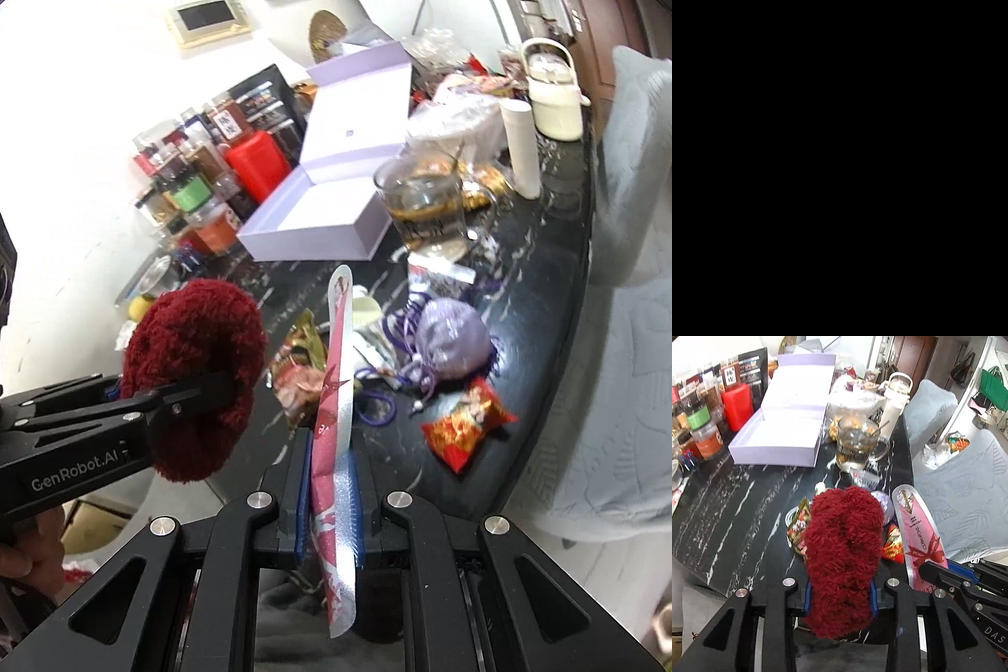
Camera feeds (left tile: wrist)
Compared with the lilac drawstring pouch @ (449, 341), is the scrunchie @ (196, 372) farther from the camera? No
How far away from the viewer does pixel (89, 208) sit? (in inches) 19.5 inches
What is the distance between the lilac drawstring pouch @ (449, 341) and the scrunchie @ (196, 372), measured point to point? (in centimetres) 18.0 centimetres
